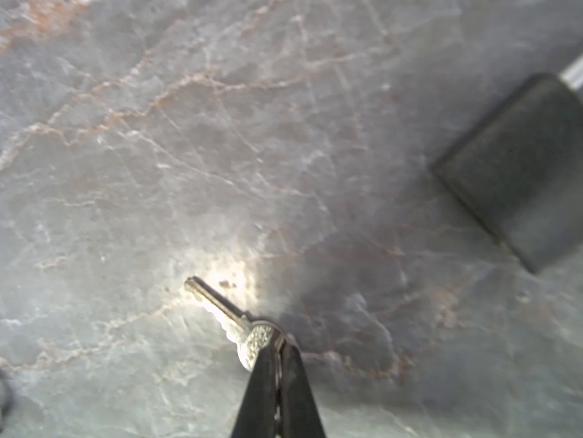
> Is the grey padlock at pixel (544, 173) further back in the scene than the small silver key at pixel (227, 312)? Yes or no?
No
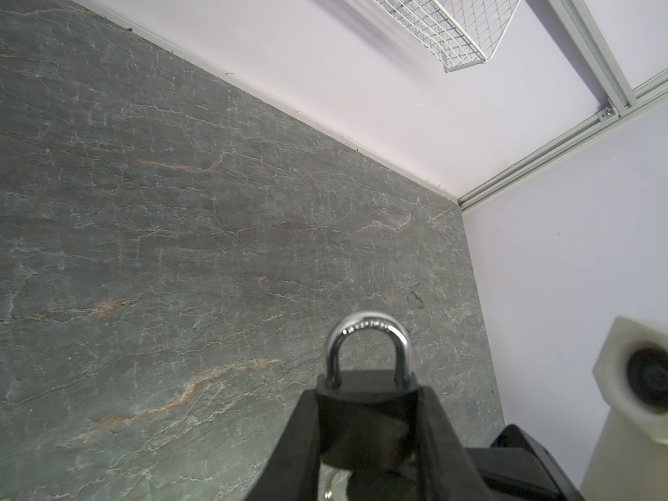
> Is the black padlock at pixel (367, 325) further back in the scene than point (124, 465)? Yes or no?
No
